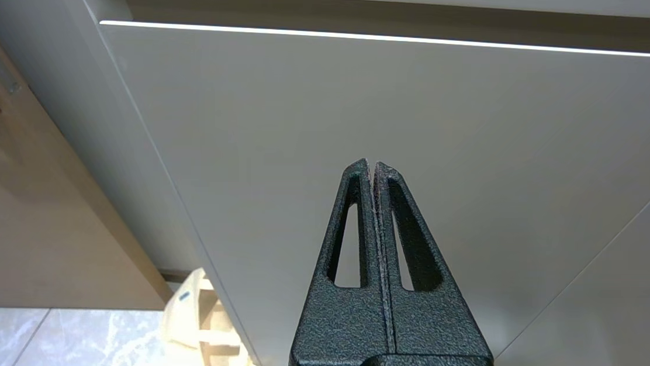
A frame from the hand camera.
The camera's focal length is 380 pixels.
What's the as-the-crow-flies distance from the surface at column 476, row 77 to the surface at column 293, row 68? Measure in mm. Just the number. 93
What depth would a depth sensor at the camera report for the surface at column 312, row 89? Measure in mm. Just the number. 201
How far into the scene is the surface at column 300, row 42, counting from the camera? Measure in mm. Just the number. 191
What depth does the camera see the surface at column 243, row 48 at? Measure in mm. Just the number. 194
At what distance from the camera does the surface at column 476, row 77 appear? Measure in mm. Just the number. 188
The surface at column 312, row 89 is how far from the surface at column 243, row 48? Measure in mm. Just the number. 40
